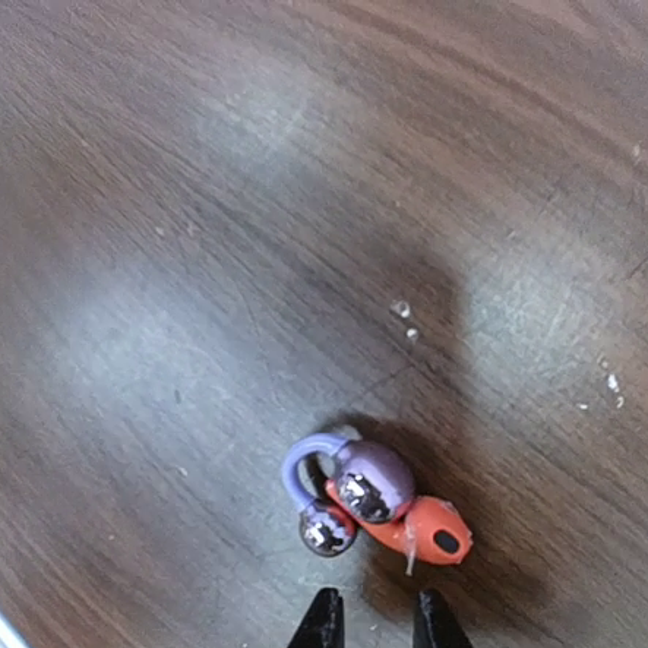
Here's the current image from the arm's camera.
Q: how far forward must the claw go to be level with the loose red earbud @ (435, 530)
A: Roughly 14 mm.
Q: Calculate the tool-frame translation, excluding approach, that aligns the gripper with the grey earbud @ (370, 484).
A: 2 mm left / 21 mm up.
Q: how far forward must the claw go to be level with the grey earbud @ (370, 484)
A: Roughly 17 mm.
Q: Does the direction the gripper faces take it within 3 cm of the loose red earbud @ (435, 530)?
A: Yes.
